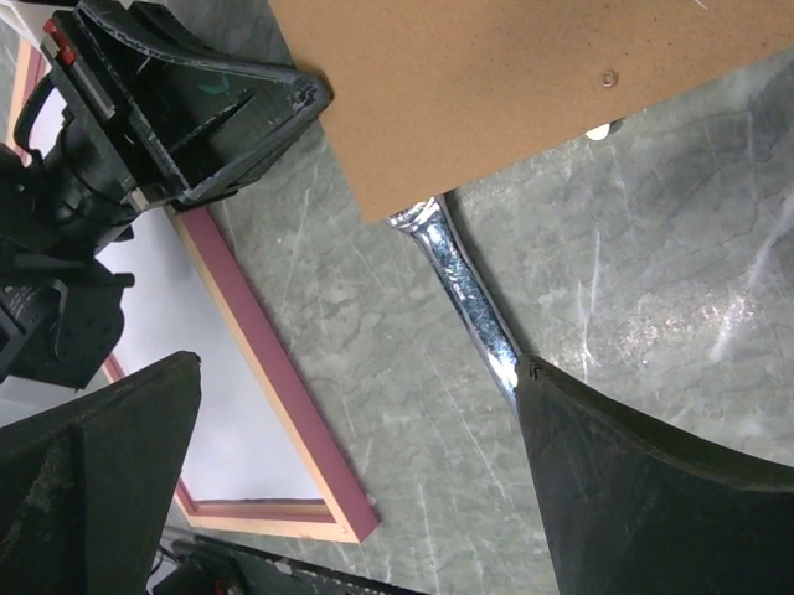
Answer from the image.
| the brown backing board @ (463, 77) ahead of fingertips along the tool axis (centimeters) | 9.9 |
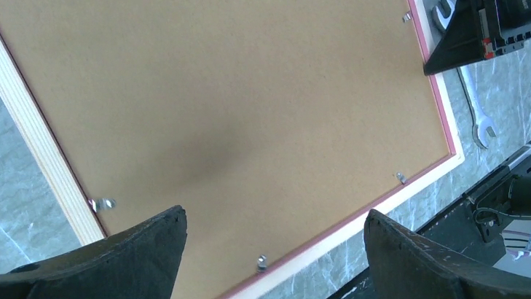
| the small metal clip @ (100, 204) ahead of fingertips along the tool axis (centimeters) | 5.9 |
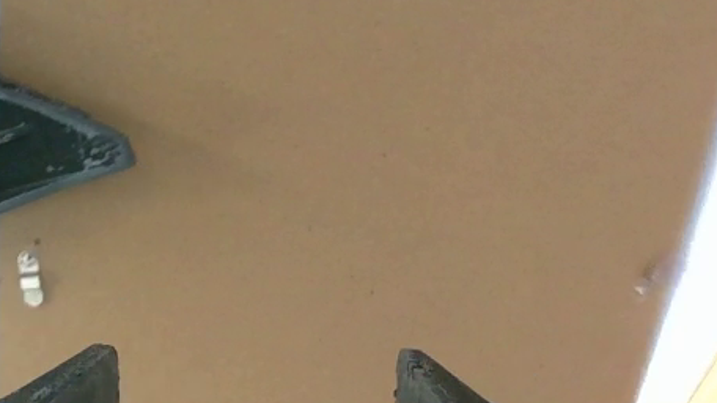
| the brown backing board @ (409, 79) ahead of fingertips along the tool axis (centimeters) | 14.2 |
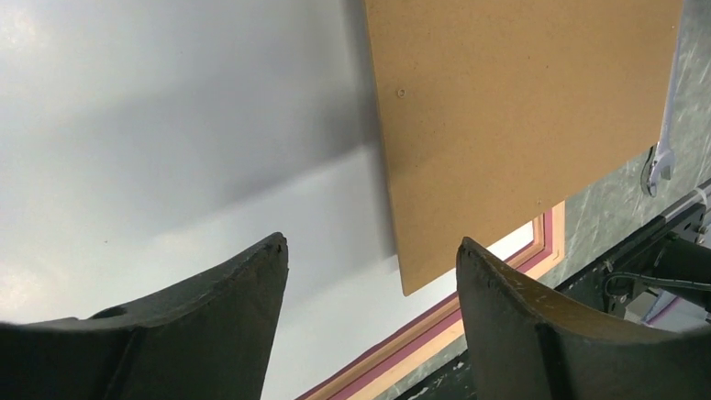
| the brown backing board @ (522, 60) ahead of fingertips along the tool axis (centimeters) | 12.4 |
